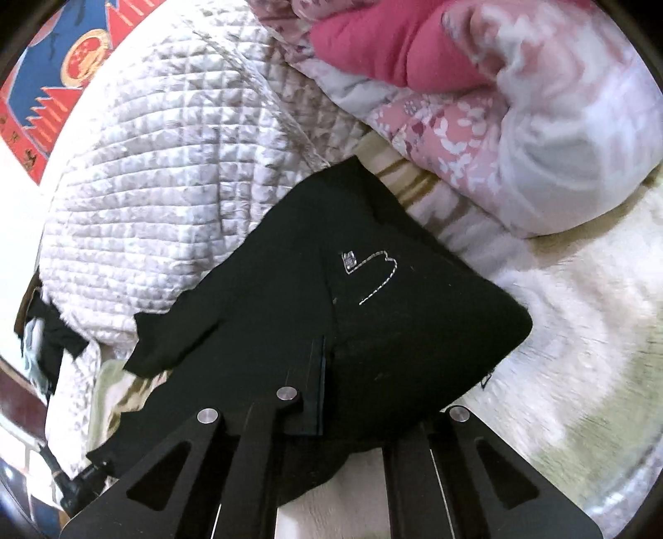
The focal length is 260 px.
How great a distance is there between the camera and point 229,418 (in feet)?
0.227

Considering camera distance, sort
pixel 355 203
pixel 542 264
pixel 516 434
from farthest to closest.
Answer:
1. pixel 355 203
2. pixel 542 264
3. pixel 516 434

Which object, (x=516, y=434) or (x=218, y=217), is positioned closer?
(x=516, y=434)

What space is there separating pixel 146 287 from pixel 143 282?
0.014 metres

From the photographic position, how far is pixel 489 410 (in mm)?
92

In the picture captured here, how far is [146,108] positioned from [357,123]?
14.41 inches

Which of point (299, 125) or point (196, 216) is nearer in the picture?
point (299, 125)

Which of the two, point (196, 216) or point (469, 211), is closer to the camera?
point (469, 211)

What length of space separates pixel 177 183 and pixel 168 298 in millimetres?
247

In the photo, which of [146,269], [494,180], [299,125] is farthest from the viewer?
[146,269]

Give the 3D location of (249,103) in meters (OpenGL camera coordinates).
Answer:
(-0.129, 0.280, -0.325)

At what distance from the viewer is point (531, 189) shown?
0.101 metres

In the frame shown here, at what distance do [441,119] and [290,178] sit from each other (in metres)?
0.289

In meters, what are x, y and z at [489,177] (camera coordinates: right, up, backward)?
(0.112, 0.071, -0.143)

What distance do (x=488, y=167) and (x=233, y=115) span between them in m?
0.379

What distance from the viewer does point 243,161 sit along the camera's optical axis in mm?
379

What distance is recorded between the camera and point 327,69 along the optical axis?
10.53 inches

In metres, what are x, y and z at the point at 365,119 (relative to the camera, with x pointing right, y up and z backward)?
(0.054, 0.242, -0.332)

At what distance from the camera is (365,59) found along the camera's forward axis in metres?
0.183

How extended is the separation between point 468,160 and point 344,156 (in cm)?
29.3

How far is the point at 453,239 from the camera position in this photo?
0.171 metres

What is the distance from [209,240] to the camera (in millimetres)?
424

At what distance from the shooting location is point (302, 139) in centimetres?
37.1
